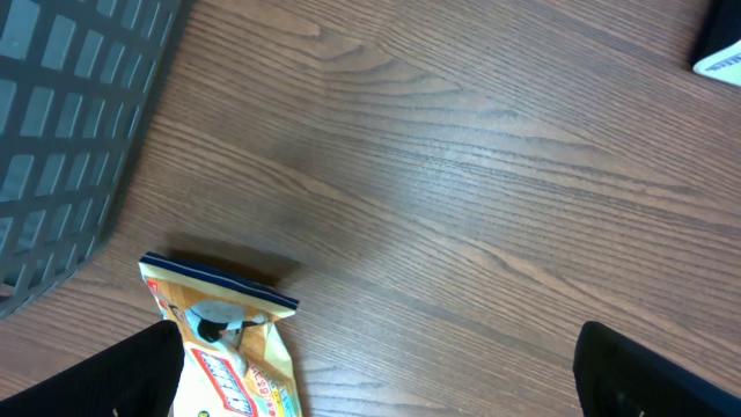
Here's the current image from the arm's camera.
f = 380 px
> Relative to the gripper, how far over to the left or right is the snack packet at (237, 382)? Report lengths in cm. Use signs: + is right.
-11.1
